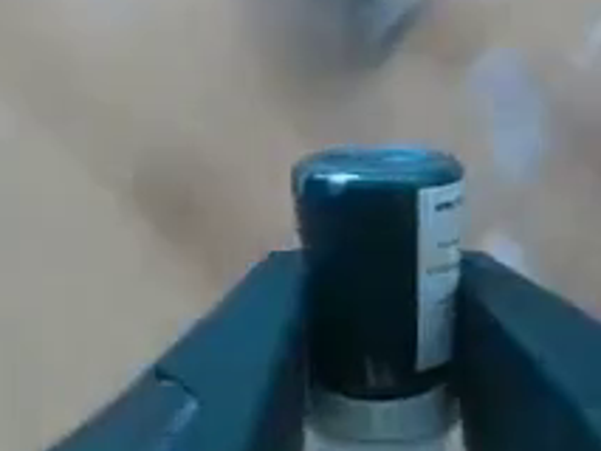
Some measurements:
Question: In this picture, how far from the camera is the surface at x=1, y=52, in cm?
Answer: roughly 32.5 cm

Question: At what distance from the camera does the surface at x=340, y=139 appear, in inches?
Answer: roughly 12.3 in

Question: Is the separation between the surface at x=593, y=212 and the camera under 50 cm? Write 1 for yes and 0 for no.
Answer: 1

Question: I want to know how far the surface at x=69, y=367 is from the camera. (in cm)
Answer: roughly 30.2 cm

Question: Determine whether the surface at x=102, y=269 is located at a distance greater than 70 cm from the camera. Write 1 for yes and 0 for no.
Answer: 0

